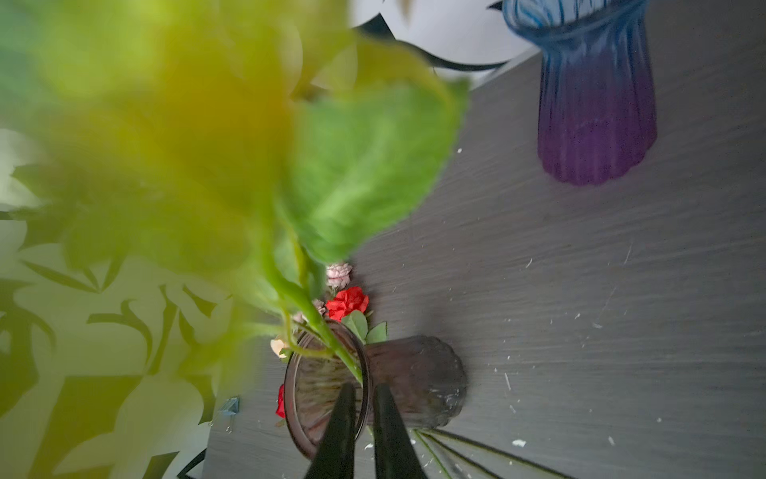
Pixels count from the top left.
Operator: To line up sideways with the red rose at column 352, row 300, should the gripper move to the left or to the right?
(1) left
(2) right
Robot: 1
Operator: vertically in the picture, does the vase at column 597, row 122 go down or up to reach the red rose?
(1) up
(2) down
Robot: 2
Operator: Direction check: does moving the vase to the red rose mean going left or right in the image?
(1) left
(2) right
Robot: 1
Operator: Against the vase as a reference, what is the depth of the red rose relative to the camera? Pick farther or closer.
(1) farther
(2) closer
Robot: 1
